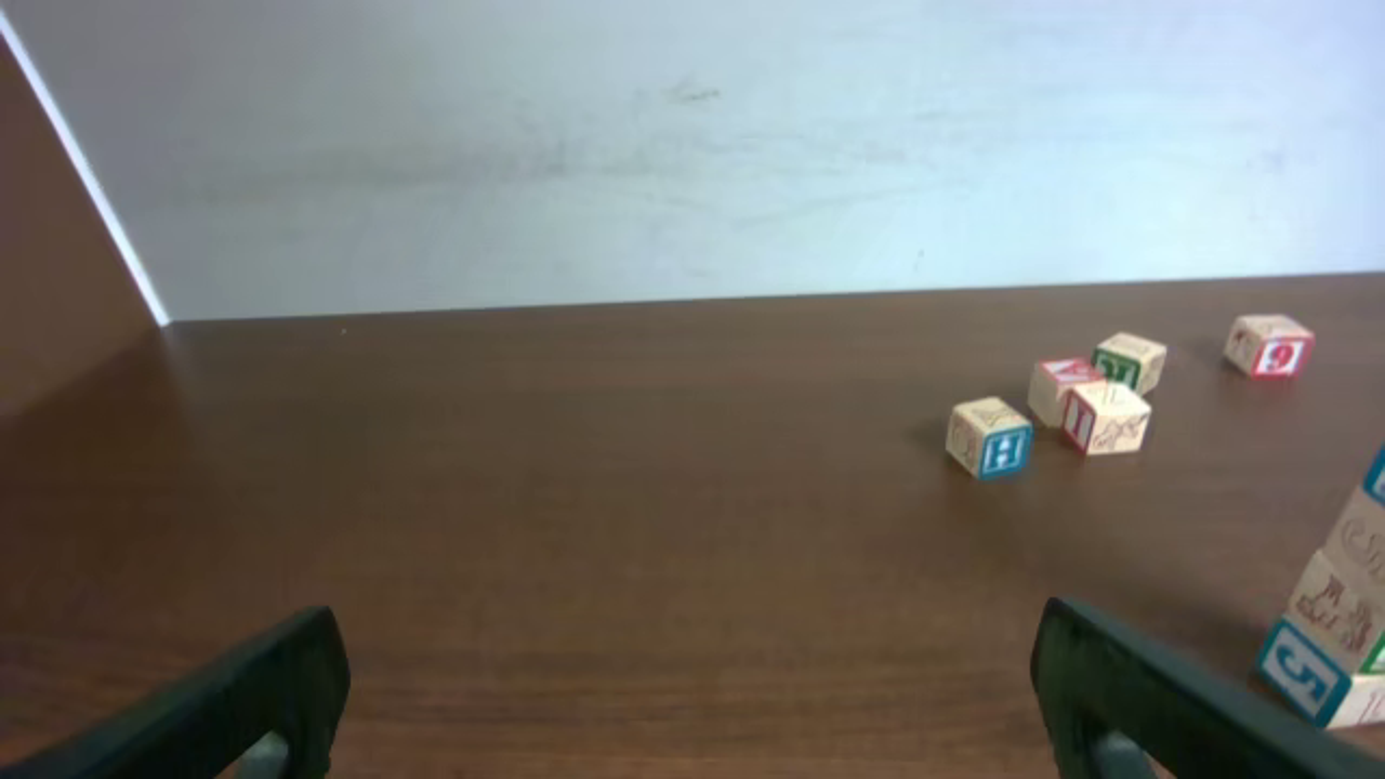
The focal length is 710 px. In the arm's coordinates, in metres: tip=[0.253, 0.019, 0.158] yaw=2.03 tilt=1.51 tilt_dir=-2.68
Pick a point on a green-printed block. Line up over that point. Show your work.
Green-printed block: at (1126, 366)
Going straight down, the gripper lands: below the image
Error right in the image ≈ 0.259 m
Error up in the image ≈ 0.317 m
Image right, in the arm's axes = (cos(yaw), sin(yaw)) = (cos(2.03), sin(2.03)) = (-0.443, 0.896)
Image up, in the arm's axes = (-sin(yaw), cos(yaw)) = (-0.896, -0.443)
Move = error right · image right + error up · image up = 0.259 · (-0.443, 0.896) + 0.317 · (-0.896, -0.443) = (-0.399, 0.092) m
Goal = tip + move = (0.253, 0.019) + (-0.399, 0.092) = (-0.146, 0.111) m
Distance to move = √((-0.399)² + 0.092²) = 0.409 m
Already lined up (within 0.02 m)? 0.409 ≥ 0.02, so no
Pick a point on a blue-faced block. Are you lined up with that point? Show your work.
Blue-faced block: at (994, 444)
Going straight down, the gripper lands: below the image
Error right in the image ≈ 0.153 m
Error up in the image ≈ 0.246 m
Image right, in the arm's axes = (cos(yaw), sin(yaw)) = (cos(2.03), sin(2.03)) = (-0.443, 0.896)
Image up, in the arm's axes = (-sin(yaw), cos(yaw)) = (-0.896, -0.443)
Move = error right · image right + error up · image up = 0.153 · (-0.443, 0.896) + 0.246 · (-0.896, -0.443) = (-0.288, 0.028) m
Goal = tip + move = (0.253, 0.019) + (-0.288, 0.028) = (-0.035, 0.047) m
Distance to move = √((-0.288)² + 0.028²) = 0.289 m
Lined up (within 0.02 m)? 0.289 ≥ 0.02, so no
